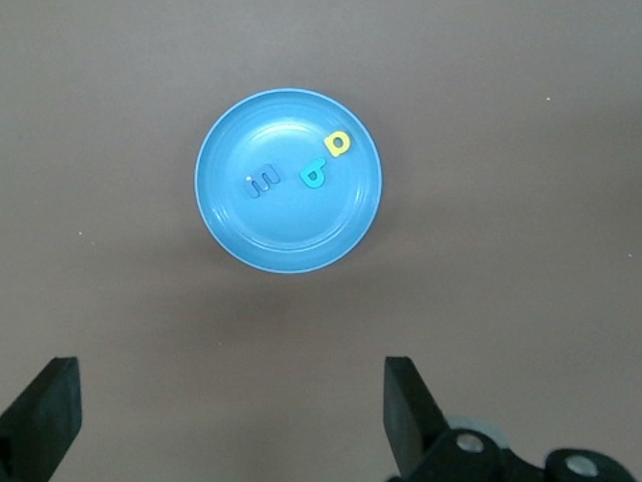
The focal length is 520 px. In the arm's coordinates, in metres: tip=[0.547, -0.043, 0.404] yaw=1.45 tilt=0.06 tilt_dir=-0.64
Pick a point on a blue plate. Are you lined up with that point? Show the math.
Blue plate: at (287, 175)
Spot straight below the gripper: (268, 178)
Error right in the picture ≈ 0.021 m
Error up in the picture ≈ 0.004 m
Picture right, in the arm's axes = (cos(yaw), sin(yaw)) = (cos(1.45), sin(1.45)) = (0.121, 0.993)
Picture up, in the arm's axes = (-sin(yaw), cos(yaw)) = (-0.993, 0.121)
Move = error right × picture right + error up × picture up = 0.021 × (0.121, 0.993) + 0.004 × (-0.993, 0.121) = (-0.001, 0.021) m
Target = tip + move = (0.547, -0.043) + (-0.001, 0.021) = (0.546, -0.022) m
Distance to move = √((-0.001)² + 0.021²) = 0.021 m
Lined up (within 0.02 m)? 0.021 ≥ 0.02, so no
